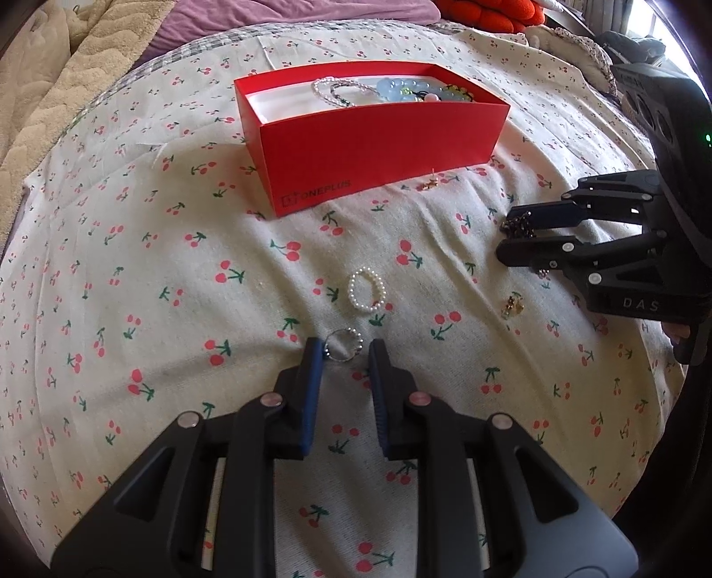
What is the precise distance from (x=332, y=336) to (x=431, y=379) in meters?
0.047

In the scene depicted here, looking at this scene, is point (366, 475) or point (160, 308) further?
point (160, 308)

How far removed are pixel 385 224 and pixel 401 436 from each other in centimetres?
10.9

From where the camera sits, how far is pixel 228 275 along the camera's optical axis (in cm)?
12.3

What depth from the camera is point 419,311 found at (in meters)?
0.125

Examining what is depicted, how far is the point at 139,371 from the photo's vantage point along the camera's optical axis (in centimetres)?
9.8

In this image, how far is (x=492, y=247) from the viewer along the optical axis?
14.5cm

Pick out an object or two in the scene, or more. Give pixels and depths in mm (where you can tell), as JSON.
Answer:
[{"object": "red box", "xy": [378, 147], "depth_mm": 137}, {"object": "pearl ring", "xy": [366, 291]}, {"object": "silver ring", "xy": [342, 344]}]

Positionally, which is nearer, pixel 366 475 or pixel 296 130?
pixel 366 475

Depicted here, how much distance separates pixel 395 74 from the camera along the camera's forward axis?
0.181 metres

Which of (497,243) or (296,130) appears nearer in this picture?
(296,130)

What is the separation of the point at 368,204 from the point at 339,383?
98mm

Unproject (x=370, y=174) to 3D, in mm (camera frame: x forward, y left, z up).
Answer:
(152, -15, 62)

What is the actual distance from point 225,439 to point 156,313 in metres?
0.082

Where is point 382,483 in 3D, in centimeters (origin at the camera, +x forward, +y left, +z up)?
(8.3, -1.5, -7.8)

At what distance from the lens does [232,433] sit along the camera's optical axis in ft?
0.197

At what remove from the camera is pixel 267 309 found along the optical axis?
0.116 metres

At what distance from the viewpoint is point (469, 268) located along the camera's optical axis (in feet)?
0.448
